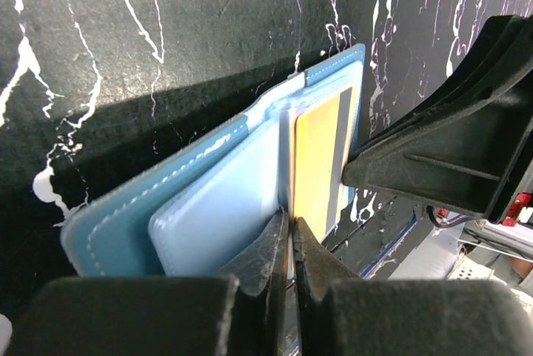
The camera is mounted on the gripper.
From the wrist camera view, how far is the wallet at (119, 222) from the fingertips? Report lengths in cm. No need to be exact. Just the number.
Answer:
8
